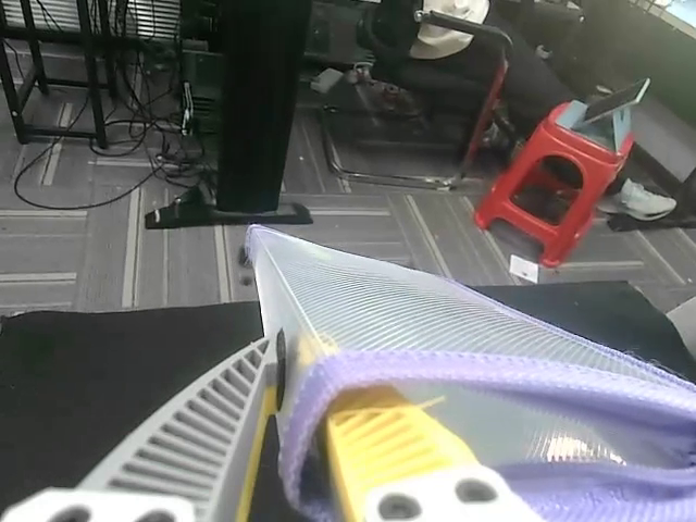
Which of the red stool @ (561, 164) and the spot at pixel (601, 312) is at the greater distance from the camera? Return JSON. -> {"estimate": "red stool @ (561, 164)"}
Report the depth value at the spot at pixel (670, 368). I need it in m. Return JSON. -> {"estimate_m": 0.45}
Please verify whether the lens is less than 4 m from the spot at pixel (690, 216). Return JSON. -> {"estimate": true}
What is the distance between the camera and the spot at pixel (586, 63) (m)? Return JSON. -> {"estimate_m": 1.85}
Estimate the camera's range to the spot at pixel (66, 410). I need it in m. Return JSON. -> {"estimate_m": 0.32}
